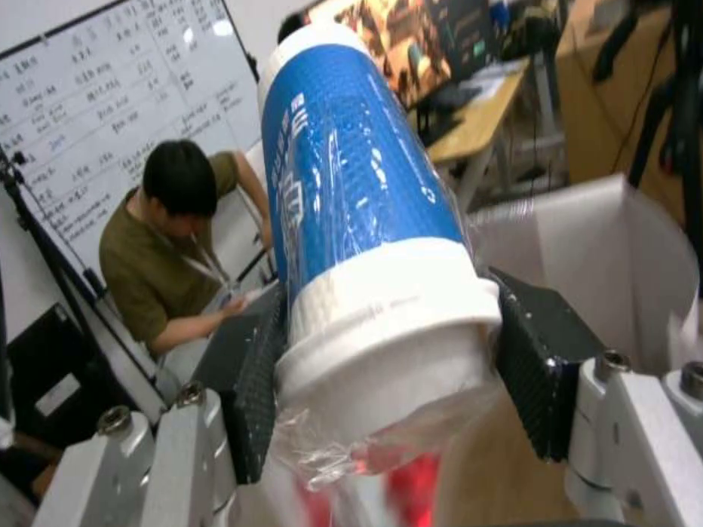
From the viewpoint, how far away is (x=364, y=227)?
0.105 metres

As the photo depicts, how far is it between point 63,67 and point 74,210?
1.694ft

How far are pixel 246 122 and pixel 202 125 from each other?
1.007ft

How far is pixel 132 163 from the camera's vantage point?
1970 mm

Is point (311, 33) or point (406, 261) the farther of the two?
point (311, 33)

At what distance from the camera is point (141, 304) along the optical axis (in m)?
1.186

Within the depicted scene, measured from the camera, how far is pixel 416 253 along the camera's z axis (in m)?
0.098

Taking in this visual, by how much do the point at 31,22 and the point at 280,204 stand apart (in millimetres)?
2264

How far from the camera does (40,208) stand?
5.506 ft

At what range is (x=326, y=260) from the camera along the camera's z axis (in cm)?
10.3

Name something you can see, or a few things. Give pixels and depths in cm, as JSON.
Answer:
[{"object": "cup", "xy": [352, 197], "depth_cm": 11.1}]

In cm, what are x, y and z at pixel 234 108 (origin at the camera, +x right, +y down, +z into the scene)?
(-76.2, -76.2, 242.6)

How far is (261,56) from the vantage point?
2554mm

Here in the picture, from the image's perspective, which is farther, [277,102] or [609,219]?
[609,219]

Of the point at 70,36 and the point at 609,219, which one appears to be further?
the point at 70,36

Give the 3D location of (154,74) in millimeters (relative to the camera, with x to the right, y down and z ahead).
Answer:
(-1094, -788, 2049)

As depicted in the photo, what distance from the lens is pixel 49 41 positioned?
173.0cm

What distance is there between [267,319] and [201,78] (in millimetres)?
2474
